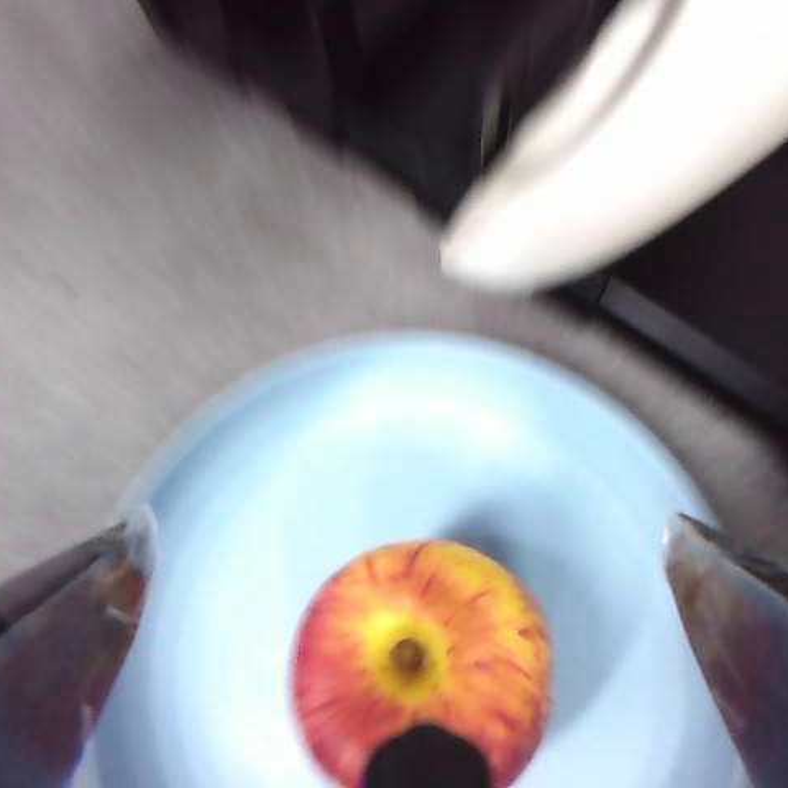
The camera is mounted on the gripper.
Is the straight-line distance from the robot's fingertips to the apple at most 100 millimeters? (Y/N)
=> Y.
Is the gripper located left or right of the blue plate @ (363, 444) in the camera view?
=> right
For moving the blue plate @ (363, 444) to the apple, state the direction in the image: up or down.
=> down
